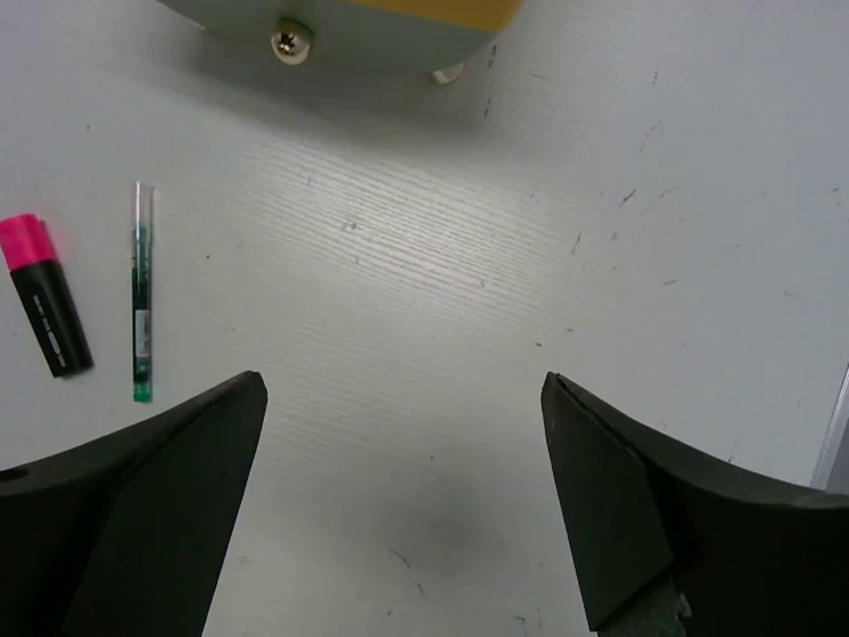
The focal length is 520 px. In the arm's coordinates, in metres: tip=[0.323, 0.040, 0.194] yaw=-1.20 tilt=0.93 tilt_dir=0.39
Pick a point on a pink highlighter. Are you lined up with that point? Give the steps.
Pink highlighter: pixel (36, 272)
Where the gripper would land if it went straight down: (422, 365)
Offset right in the image ~ -0.243 m
Offset up in the image ~ 0.056 m
Image right, in the arm's axes = (cos(yaw), sin(yaw)) = (cos(-1.20), sin(-1.20)) = (0.362, -0.932)
Image up, in the arm's axes = (-sin(yaw), cos(yaw)) = (0.932, 0.362)
Move = offset right * image right + offset up * image up = -0.243 * (0.362, -0.932) + 0.056 * (0.932, 0.362) = (-0.036, 0.247) m
New position = tip + move = (0.323, 0.040) + (-0.036, 0.247) = (0.287, 0.287) m
Distance to move = sqrt((-0.036)**2 + 0.247**2) = 0.250 m
Lined up (within 0.02 m)? 0.250 >= 0.02, so no
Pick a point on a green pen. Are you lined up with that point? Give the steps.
Green pen: pixel (142, 202)
Where the gripper would land if it went straight down: (422, 365)
Offset right in the image ~ -0.185 m
Offset up in the image ~ 0.104 m
Image right, in the arm's axes = (cos(yaw), sin(yaw)) = (cos(-1.20), sin(-1.20)) = (0.362, -0.932)
Image up, in the arm's axes = (-sin(yaw), cos(yaw)) = (0.932, 0.362)
Move = offset right * image right + offset up * image up = -0.185 * (0.362, -0.932) + 0.104 * (0.932, 0.362) = (0.030, 0.210) m
New position = tip + move = (0.323, 0.040) + (0.030, 0.210) = (0.353, 0.250) m
Distance to move = sqrt(0.030**2 + 0.210**2) = 0.212 m
Lined up (within 0.02 m)? 0.212 >= 0.02, so no
